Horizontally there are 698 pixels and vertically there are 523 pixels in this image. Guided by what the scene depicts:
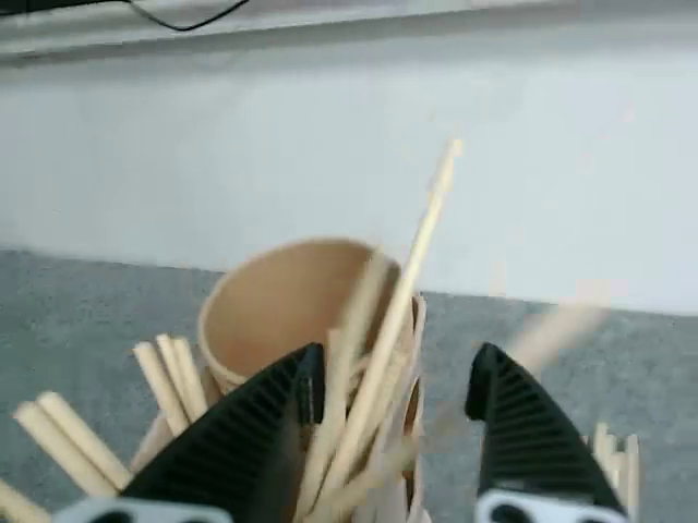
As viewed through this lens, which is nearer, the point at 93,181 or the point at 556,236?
the point at 556,236

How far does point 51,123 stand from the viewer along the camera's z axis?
490mm

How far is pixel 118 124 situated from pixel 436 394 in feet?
1.254

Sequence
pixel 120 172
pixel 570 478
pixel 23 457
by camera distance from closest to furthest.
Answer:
pixel 570 478 → pixel 23 457 → pixel 120 172

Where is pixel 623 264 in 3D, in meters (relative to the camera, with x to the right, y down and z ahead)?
(0.209, 0.002, 0.398)

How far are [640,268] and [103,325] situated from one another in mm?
468

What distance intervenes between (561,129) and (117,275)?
0.447 meters

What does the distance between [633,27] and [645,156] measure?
8.9 cm

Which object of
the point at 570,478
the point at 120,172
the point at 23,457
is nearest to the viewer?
the point at 570,478

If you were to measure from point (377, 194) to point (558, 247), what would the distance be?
0.158 metres

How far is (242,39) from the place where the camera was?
1.293 ft

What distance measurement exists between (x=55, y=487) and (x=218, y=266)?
0.260 metres

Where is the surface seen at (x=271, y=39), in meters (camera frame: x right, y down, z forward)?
(-0.073, -0.174, 0.387)

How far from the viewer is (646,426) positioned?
329 mm

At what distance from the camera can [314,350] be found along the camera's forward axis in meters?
0.124

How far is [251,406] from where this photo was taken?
0.332ft

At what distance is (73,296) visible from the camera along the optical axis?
49.0cm

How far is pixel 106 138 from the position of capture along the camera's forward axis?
1.580 feet

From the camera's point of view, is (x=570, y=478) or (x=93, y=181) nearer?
(x=570, y=478)

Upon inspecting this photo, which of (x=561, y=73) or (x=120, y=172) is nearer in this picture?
(x=561, y=73)

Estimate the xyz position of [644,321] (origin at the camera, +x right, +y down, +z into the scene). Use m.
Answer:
(0.233, 0.050, 0.413)

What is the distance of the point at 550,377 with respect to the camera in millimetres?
369

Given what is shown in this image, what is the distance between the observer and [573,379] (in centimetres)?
36.6
